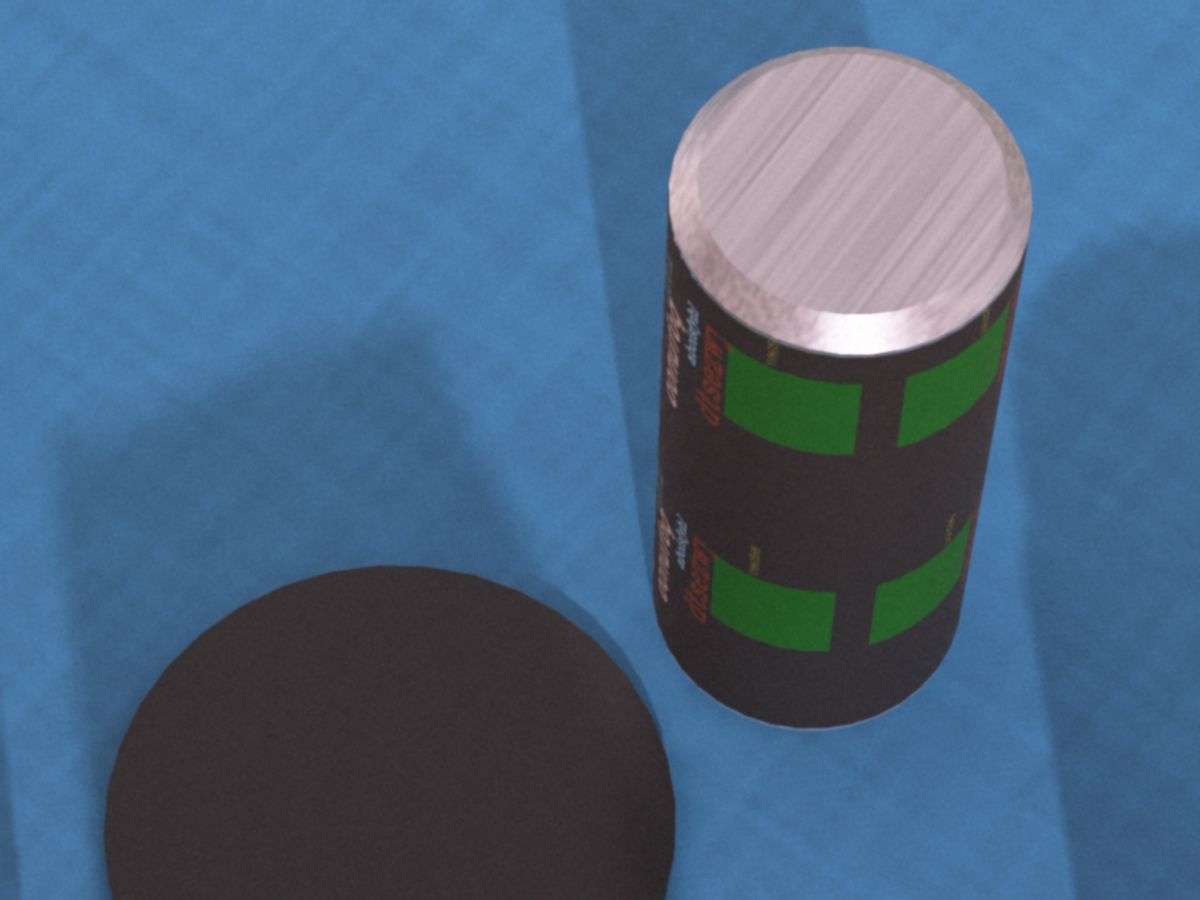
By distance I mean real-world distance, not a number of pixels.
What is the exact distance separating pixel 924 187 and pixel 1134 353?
15.2cm

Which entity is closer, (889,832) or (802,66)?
(802,66)

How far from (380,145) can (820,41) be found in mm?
85

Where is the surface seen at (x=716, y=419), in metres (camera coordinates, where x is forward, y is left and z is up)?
(0.633, -0.018, 0.005)

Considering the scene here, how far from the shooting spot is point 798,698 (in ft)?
2.297

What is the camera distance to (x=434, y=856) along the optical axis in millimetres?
699

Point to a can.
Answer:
(830, 379)

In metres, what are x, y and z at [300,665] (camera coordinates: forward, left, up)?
(0.716, 0.051, -0.037)

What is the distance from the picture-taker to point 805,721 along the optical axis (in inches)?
27.86

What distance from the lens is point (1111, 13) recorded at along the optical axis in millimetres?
788

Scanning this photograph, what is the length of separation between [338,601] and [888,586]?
0.346ft

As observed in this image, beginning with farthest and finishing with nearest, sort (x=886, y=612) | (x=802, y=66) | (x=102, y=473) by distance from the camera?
1. (x=102, y=473)
2. (x=886, y=612)
3. (x=802, y=66)

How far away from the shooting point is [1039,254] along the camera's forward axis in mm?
762

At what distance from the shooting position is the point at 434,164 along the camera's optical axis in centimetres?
77.0

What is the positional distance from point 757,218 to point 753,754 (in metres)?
0.136

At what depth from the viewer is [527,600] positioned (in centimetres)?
72.3

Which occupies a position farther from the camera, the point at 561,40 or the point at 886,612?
the point at 561,40

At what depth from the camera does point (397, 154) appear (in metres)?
0.771
